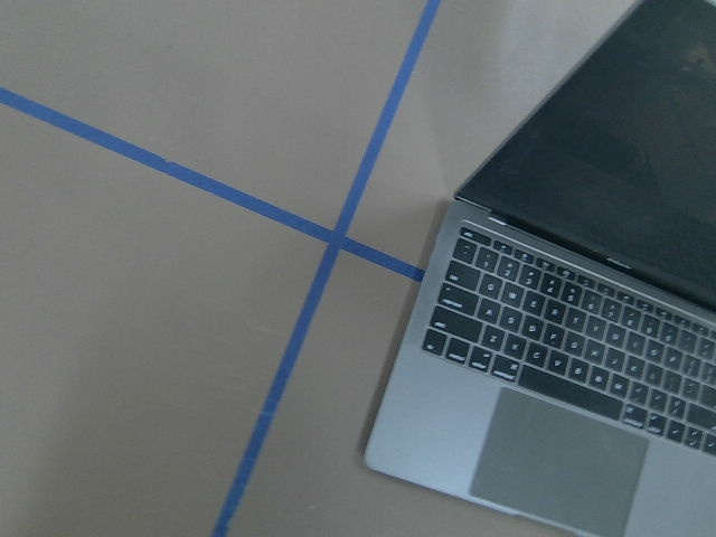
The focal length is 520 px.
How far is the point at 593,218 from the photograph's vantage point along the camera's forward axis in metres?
0.380

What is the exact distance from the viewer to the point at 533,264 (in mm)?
411

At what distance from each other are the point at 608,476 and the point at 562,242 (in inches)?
7.45

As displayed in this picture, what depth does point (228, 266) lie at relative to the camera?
1.226ft

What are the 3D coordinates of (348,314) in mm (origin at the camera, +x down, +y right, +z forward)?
(33, -7, 387)

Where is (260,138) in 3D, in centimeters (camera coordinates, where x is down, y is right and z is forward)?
(-9.8, -7.2, 38.4)

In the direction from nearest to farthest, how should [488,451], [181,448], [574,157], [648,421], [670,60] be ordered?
[670,60]
[574,157]
[181,448]
[488,451]
[648,421]

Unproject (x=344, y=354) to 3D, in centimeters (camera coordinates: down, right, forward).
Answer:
(6.2, -1.0, 38.5)

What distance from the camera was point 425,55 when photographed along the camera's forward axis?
413 millimetres

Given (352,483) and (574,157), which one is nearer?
(574,157)

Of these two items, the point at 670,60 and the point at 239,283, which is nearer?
the point at 670,60

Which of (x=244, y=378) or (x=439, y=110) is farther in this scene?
(x=439, y=110)

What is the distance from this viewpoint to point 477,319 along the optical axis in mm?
399

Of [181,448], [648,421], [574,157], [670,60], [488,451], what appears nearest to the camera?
[670,60]

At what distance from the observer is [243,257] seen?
376mm

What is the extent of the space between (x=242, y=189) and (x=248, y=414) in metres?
0.162

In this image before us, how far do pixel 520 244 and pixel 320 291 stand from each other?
16.2cm

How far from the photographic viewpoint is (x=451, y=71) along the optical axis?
1.364ft

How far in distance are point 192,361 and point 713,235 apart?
37.3 cm

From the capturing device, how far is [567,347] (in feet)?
1.349

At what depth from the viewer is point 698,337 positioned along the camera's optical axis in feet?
1.428

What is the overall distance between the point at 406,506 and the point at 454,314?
14.6 centimetres

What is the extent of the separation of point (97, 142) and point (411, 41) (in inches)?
9.72
